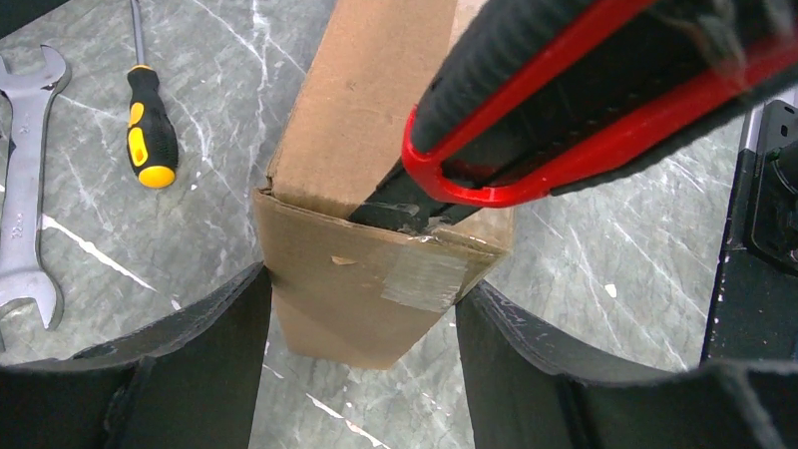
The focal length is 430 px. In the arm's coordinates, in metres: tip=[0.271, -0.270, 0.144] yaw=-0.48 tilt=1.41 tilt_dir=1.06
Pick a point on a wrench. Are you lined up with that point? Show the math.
Wrench: pixel (20, 284)
Going straight down, the gripper lands at: (367, 273)
Error right in the picture ~ -0.187 m
Error up in the picture ~ 0.030 m (as if seen from straight overhead; perspective puts the point's pixel below the landing spot)
Picture right, in the arm's axes = (cos(yaw), sin(yaw)) = (cos(-0.48), sin(-0.48)) = (0.887, -0.462)
Picture up, in the arm's axes = (-sin(yaw), cos(yaw)) = (0.462, 0.887)
Move = error right * picture right + error up * picture up = -0.187 * (0.887, -0.462) + 0.030 * (0.462, 0.887) = (-0.152, 0.113) m
Goal = tip + move = (0.271, -0.270) + (-0.152, 0.113) = (0.119, -0.157) m
Distance to move = sqrt((-0.152)**2 + 0.113**2) = 0.189 m
Lined up (within 0.02 m)? 0.189 >= 0.02, so no
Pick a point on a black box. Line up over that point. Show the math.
Black box: pixel (2, 3)
Going straight down, the gripper lands at: (367, 273)
Error right in the picture ~ -0.268 m
Error up in the picture ~ 0.237 m
Picture right, in the arm's axes = (cos(yaw), sin(yaw)) = (cos(-0.48), sin(-0.48)) = (0.887, -0.462)
Picture up, in the arm's axes = (-sin(yaw), cos(yaw)) = (0.462, 0.887)
Move = error right * picture right + error up * picture up = -0.268 * (0.887, -0.462) + 0.237 * (0.462, 0.887) = (-0.128, 0.334) m
Goal = tip + move = (0.271, -0.270) + (-0.128, 0.334) = (0.143, 0.064) m
Distance to move = sqrt((-0.128)**2 + 0.334**2) = 0.358 m
Lined up to begin with (within 0.02 m)? 0.358 >= 0.02, so no
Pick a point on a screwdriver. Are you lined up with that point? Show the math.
Screwdriver: pixel (152, 138)
Going straight down, the gripper lands at: (367, 273)
Error right in the picture ~ -0.133 m
Error up in the picture ~ 0.125 m
Picture right, in the arm's axes = (cos(yaw), sin(yaw)) = (cos(-0.48), sin(-0.48)) = (0.887, -0.462)
Picture up, in the arm's axes = (-sin(yaw), cos(yaw)) = (0.462, 0.887)
Move = error right * picture right + error up * picture up = -0.133 * (0.887, -0.462) + 0.125 * (0.462, 0.887) = (-0.060, 0.172) m
Goal = tip + move = (0.271, -0.270) + (-0.060, 0.172) = (0.211, -0.098) m
Distance to move = sqrt((-0.060)**2 + 0.172**2) = 0.182 m
Lined up (within 0.02 m)? 0.182 >= 0.02, so no
